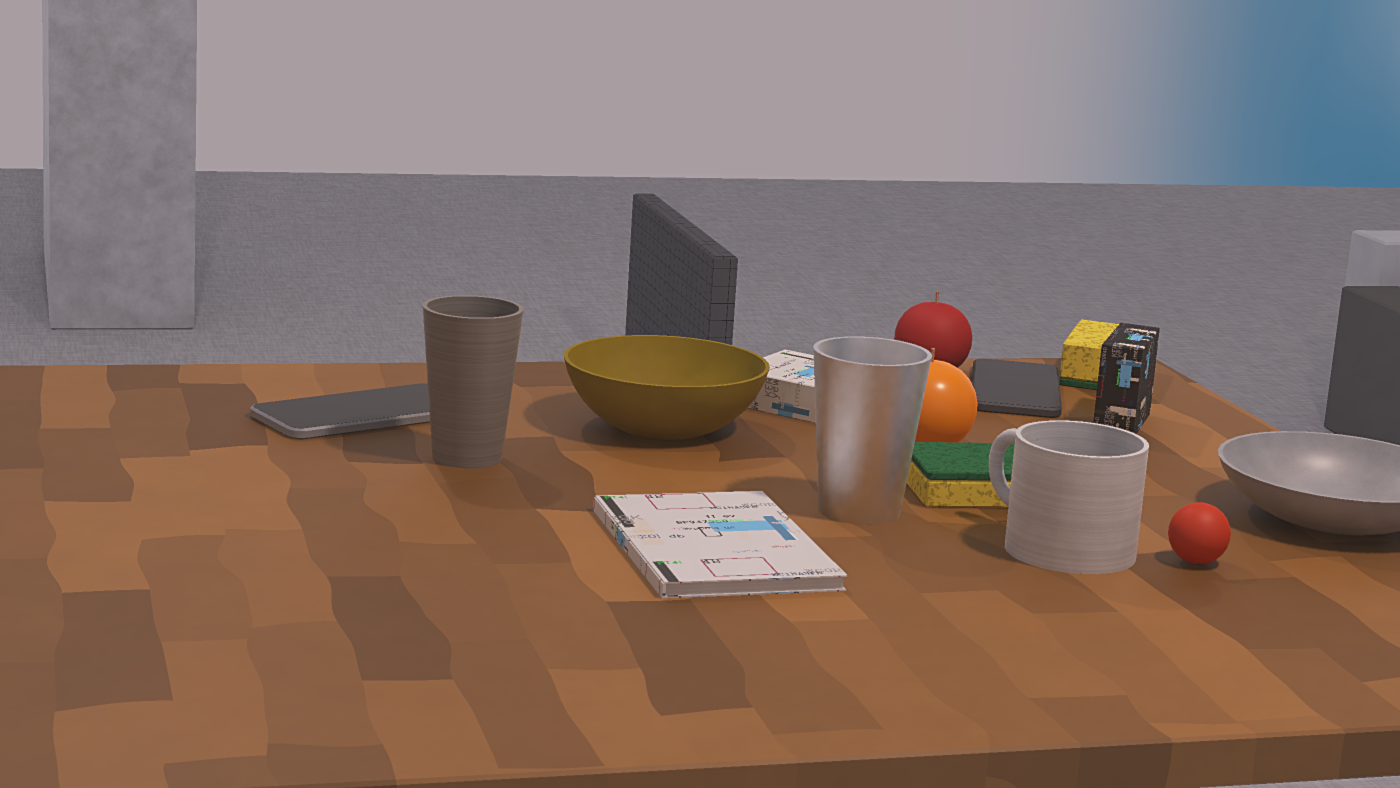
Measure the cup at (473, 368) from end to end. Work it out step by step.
Physical span ≈ 12.2 cm
Edge pixels: (473, 296), (473, 467)
Span in pixels = 467 - 296 = 171 px
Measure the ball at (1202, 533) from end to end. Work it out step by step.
Physical span ≈ 3.9 cm
Edge pixels: (1168, 533), (1230, 533)
Span in pixels = 1230 - 1168 = 62 px
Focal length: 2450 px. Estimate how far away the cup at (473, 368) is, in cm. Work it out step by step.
Depth = focal length × physical span / span in pixels = 2450 × 12.2 / 171 = 174.8 cm
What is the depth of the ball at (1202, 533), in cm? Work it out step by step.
Depth = focal length × physical span / span in pixels = 2450 × 3.9 / 62 = 154.1 cm
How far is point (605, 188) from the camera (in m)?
6.31
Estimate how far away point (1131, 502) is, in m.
1.56
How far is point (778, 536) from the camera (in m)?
1.56
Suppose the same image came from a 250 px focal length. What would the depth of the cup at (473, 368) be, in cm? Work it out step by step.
Depth = focal length × physical span / span in pixels = 250 × 12.2 / 171 = 17.8 cm
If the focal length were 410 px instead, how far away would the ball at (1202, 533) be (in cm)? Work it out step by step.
Depth = focal length × physical span / span in pixels = 410 × 3.9 / 62 = 25.8 cm
